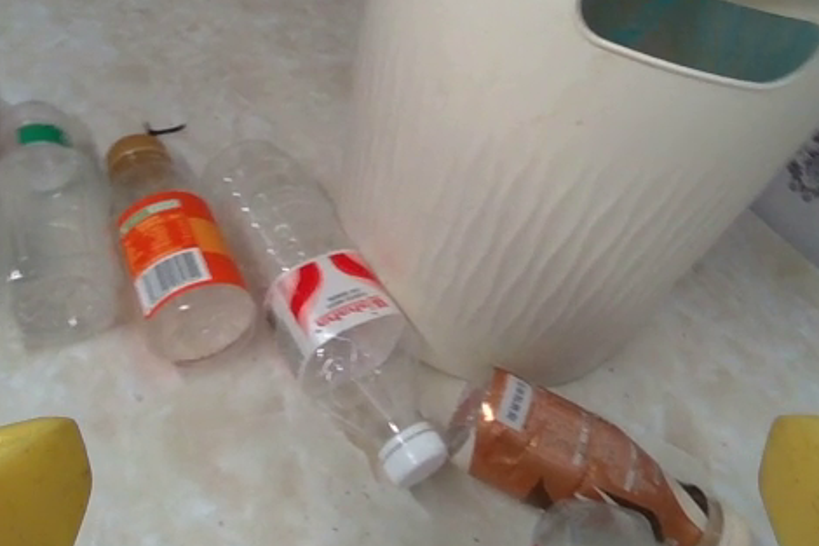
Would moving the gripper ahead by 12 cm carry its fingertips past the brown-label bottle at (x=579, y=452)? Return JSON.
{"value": false}

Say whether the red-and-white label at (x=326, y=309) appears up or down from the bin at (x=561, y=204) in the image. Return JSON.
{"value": "down"}

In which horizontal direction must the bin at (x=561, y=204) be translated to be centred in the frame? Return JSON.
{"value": "left"}

